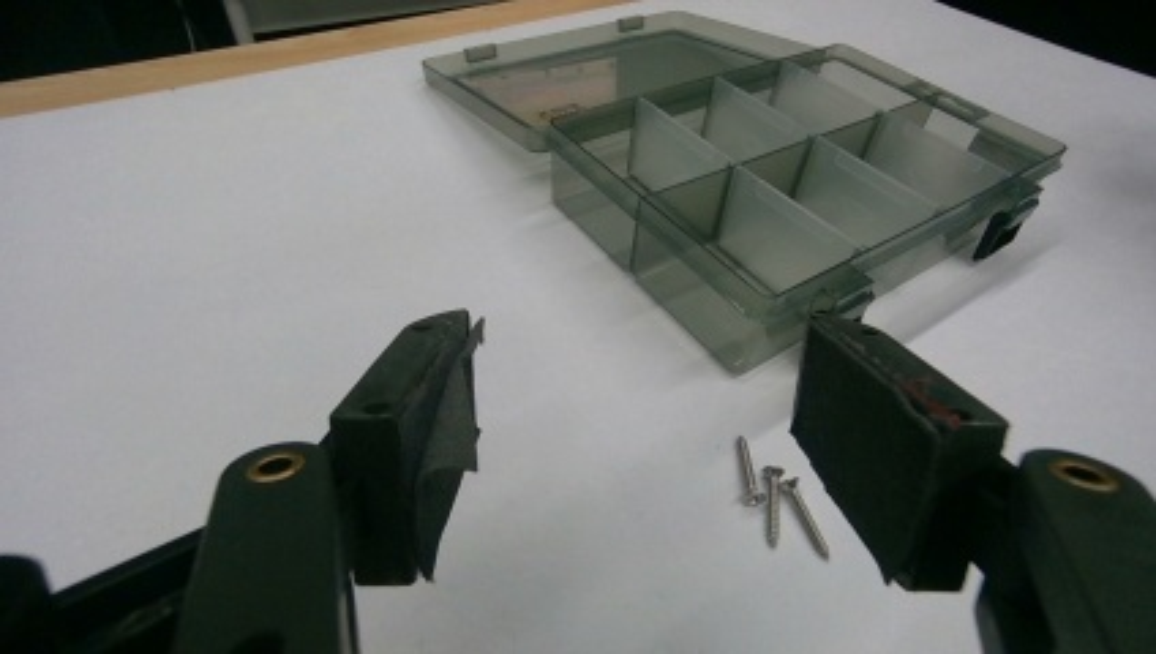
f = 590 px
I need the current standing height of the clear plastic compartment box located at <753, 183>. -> Its top is 44 millimetres up.
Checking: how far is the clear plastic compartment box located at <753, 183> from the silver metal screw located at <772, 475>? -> ~113 millimetres
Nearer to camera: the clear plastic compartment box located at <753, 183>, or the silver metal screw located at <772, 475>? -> The silver metal screw is closer.
